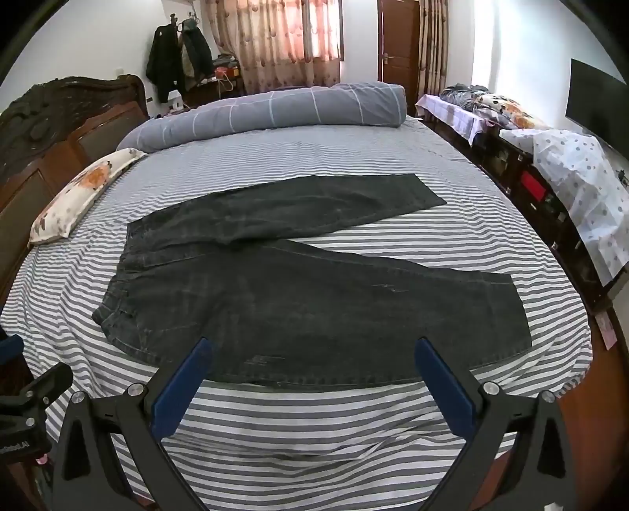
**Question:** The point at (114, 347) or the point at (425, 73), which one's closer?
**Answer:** The point at (114, 347).

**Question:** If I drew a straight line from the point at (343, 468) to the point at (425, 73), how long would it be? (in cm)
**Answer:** 390.8 cm.

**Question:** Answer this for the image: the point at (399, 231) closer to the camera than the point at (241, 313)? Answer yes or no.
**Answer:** No.

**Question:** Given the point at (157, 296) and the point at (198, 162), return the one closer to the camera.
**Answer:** The point at (157, 296).

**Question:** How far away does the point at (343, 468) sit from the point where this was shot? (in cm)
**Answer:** 20.3 cm.

